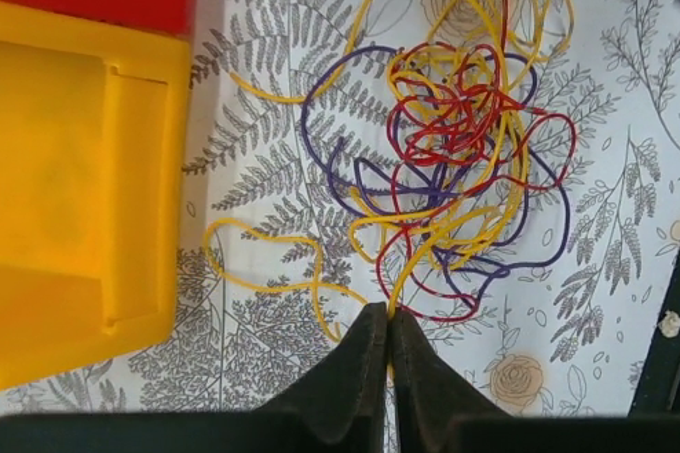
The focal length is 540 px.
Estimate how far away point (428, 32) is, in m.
0.22
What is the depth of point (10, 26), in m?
0.15
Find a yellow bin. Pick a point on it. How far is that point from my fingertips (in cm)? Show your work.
Where the fingertips would meet: at (390, 320), depth: about 14.9 cm
Yellow bin: at (77, 102), depth: about 22.1 cm
Forward = object depth - fingertip depth = 22.1 - 14.9 = 7.2 cm
Right of the fingertips: about -13.0 cm
Down from the fingertips: about -8.1 cm
Distance = sqrt(forward^2 + right^2 + down^2) = sqrt(7.2^2 + (-13.0)^2 + (-8.1)^2) = 16.9 cm
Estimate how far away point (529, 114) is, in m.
0.23
